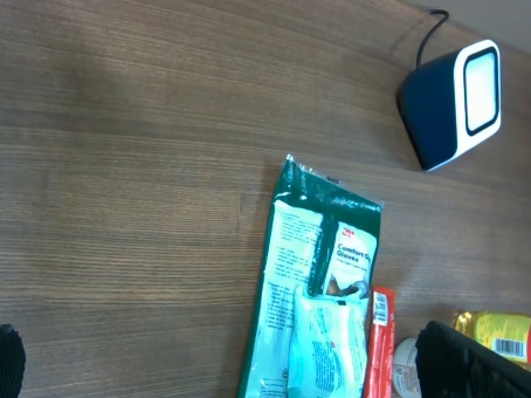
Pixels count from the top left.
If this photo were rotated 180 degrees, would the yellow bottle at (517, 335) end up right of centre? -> no
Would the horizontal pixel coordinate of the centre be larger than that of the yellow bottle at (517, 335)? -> no
